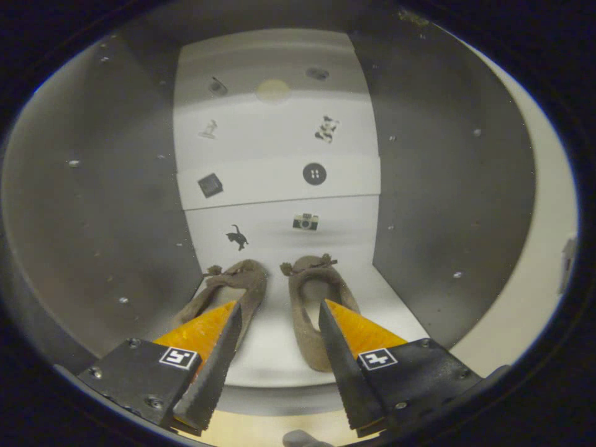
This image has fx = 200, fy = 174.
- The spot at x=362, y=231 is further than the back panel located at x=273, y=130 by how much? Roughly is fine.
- 7 cm
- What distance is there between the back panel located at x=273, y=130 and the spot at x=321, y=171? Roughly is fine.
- 11 cm
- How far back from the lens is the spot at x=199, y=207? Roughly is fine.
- 31 cm
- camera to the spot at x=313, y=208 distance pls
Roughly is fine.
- 34 cm
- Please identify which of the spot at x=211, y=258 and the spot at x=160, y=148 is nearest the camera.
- the spot at x=160, y=148
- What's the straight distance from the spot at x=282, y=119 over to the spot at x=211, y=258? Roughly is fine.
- 31 cm
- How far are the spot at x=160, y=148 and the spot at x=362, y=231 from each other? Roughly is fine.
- 37 cm
